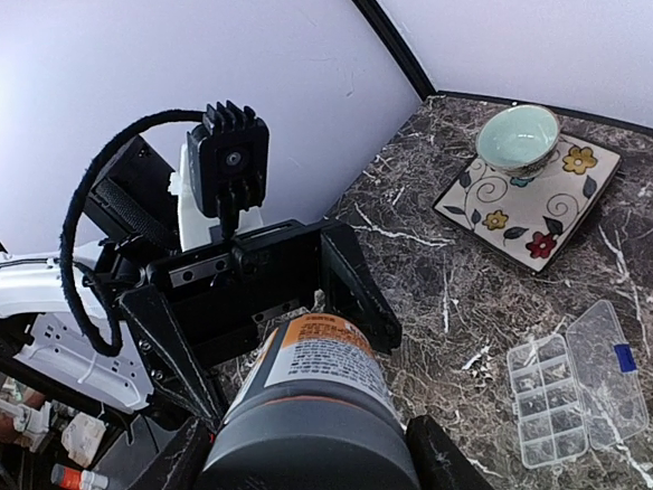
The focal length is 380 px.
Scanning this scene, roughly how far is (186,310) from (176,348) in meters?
0.052

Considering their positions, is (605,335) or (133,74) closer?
(605,335)

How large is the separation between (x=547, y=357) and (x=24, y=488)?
3981mm

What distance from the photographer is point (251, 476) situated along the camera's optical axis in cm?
6.4

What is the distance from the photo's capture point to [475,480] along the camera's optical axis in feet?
0.204

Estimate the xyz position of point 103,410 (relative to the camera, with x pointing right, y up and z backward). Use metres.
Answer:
(-0.489, -0.367, -0.693)

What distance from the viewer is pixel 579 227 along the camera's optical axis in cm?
39.6

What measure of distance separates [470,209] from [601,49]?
30.0 cm

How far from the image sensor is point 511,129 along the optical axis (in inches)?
18.93

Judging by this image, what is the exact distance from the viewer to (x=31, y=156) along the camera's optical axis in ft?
1.593

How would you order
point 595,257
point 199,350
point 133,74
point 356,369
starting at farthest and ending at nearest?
point 133,74
point 595,257
point 199,350
point 356,369

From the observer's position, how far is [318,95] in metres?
0.697

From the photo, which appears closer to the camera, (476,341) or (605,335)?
(605,335)

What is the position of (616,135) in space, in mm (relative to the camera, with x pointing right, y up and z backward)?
(408, 150, -417)

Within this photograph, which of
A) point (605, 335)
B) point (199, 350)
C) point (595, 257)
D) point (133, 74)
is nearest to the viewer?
point (199, 350)

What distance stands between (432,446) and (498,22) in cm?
61.3

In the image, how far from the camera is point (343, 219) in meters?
0.694

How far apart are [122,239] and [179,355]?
5.98 inches

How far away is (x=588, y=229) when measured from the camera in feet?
1.270

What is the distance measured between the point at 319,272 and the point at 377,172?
506 millimetres

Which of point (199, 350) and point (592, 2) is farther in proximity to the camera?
point (592, 2)

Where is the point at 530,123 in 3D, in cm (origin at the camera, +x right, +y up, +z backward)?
(28.2, 16.5, -46.0)

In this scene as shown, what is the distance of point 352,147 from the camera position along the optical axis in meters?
0.770
